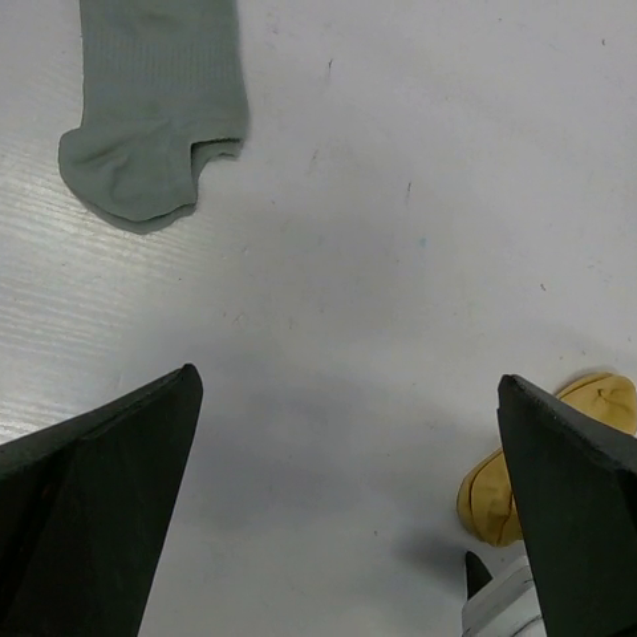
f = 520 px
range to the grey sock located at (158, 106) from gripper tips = 0.20 metres.
